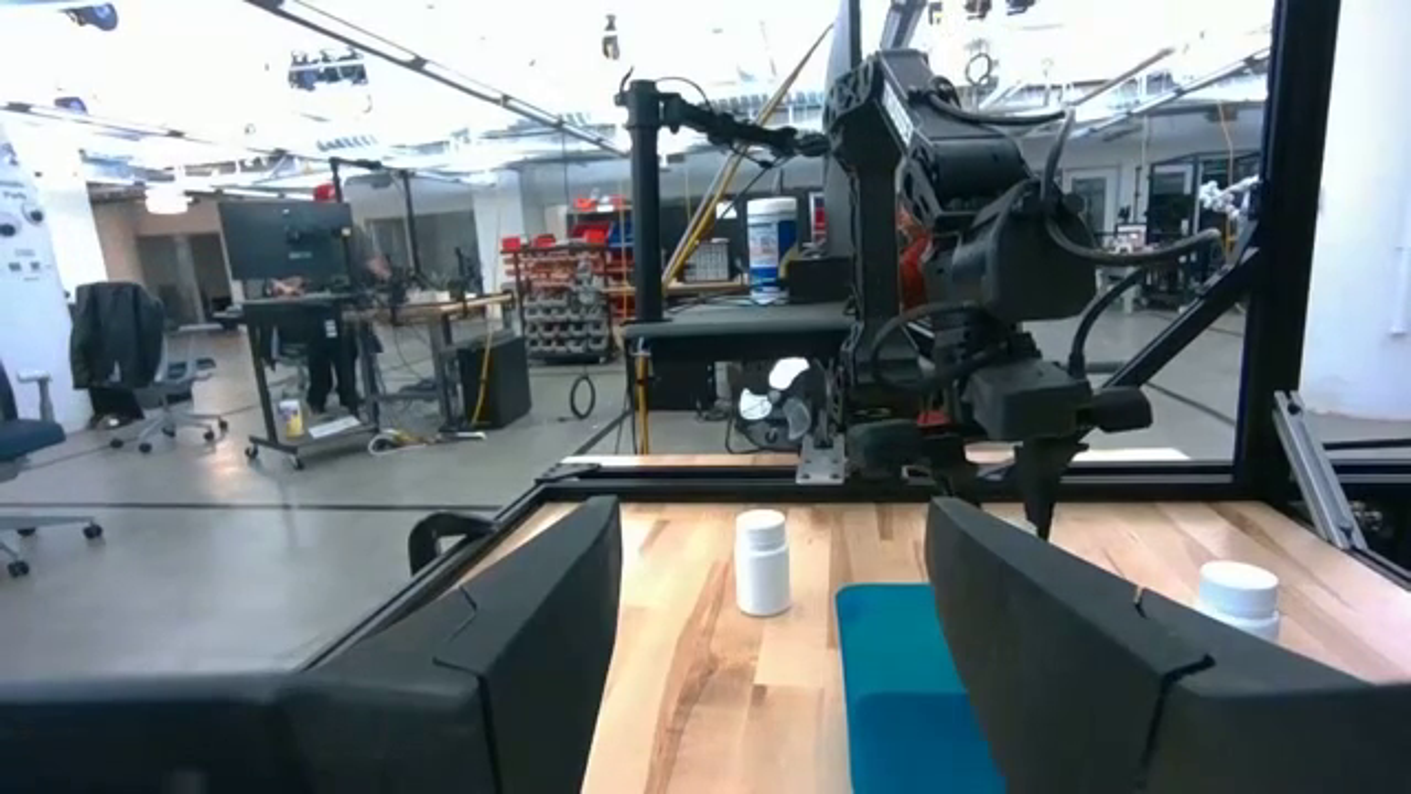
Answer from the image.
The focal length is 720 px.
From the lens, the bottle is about 504 mm away.
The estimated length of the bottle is 74 mm.
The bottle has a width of 38 mm.
